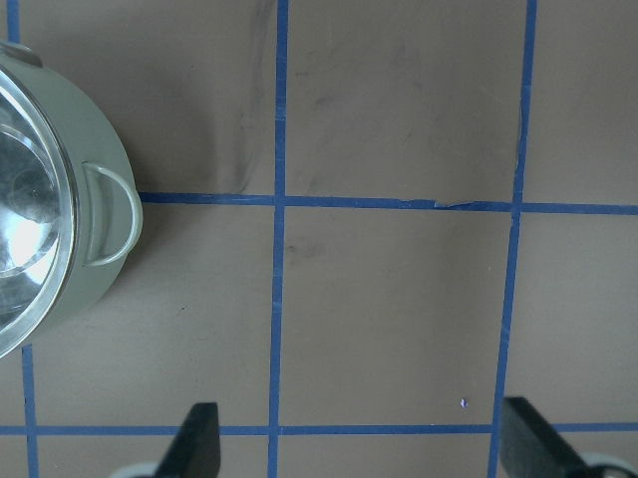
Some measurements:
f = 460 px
Give the sideways direction in the photo in which the lid located at [36, 211] must be moved to align with the gripper.
=> Right
Which horizontal way, in image terms, does the pot located at [70, 199] need to be moved to align with the gripper?
=> Right
Down or up in the image: which way moves the gripper away from the lid located at [36, 211]?
=> Down
